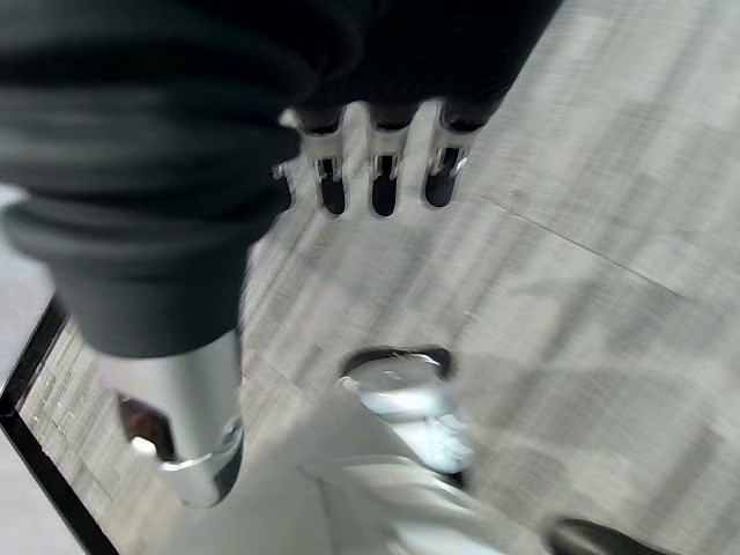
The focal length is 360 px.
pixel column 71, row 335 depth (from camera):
36.3 inches
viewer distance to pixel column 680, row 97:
19.9 inches
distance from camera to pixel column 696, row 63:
19.7 inches
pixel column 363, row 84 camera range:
3.3 inches
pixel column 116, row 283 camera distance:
2.4 inches
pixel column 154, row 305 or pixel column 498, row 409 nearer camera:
Pixel column 154, row 305
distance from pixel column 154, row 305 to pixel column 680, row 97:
28.4 inches
